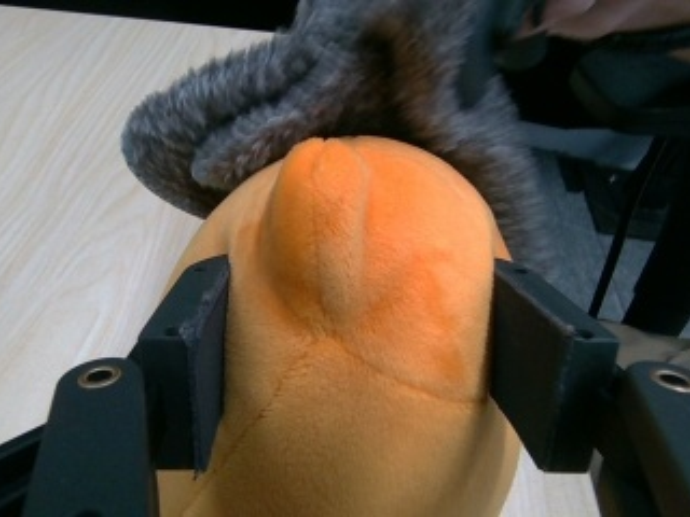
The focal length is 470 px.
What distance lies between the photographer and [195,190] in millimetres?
144

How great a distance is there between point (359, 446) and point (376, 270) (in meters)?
0.030

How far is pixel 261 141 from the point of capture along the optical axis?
0.408 feet

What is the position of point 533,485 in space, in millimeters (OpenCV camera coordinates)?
(76, 92, 193)

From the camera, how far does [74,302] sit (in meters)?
0.227

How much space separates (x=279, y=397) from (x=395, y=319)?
24 millimetres

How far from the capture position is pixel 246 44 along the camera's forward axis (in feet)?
1.414

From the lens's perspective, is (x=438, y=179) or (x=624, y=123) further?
(x=624, y=123)

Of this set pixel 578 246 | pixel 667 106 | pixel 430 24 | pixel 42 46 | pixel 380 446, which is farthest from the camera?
pixel 578 246

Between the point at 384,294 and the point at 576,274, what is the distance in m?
1.245

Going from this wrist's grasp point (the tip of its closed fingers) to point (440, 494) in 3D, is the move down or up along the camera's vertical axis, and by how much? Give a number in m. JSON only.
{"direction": "down", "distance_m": 0.033}

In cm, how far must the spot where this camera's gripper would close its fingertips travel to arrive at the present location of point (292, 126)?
4.5

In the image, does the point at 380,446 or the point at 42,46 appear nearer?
the point at 380,446

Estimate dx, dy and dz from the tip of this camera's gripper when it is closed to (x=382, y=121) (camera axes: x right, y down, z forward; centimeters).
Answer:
(0.8, -4.3, 0.9)

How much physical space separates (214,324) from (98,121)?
0.316 meters

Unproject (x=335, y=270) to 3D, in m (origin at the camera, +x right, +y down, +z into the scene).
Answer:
(-0.002, 0.002, 0.080)

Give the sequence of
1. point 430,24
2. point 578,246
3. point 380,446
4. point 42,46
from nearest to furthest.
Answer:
point 380,446 → point 430,24 → point 42,46 → point 578,246

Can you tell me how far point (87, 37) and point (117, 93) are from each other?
0.361 ft

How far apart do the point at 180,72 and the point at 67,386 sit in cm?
38.5

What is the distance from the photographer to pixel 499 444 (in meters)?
0.093

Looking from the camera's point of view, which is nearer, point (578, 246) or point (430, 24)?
point (430, 24)

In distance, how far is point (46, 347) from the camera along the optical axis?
0.685 ft

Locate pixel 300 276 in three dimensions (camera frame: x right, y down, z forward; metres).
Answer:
(-0.008, 0.003, 0.081)

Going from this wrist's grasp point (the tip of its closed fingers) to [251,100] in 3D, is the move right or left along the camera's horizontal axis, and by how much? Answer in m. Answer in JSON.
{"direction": "left", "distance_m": 0.027}

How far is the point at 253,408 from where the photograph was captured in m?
0.081

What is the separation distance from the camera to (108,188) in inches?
11.16

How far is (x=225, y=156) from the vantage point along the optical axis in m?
0.127
